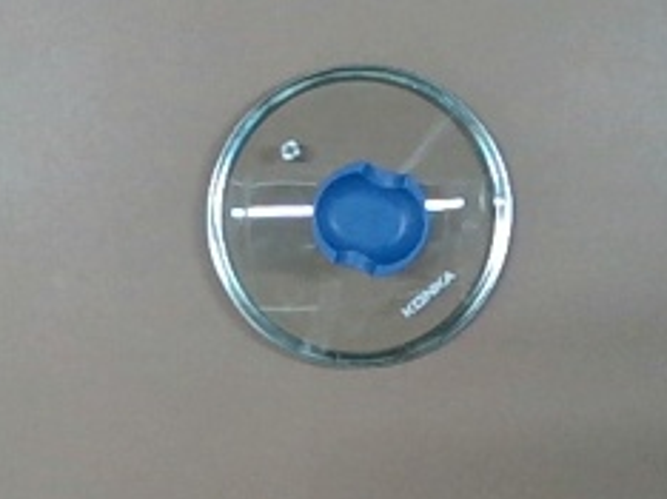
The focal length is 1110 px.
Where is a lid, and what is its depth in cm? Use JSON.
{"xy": [357, 186], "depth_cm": 57.6}
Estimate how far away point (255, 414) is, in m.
0.644
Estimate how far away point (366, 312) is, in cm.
63.8
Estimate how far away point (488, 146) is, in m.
0.628
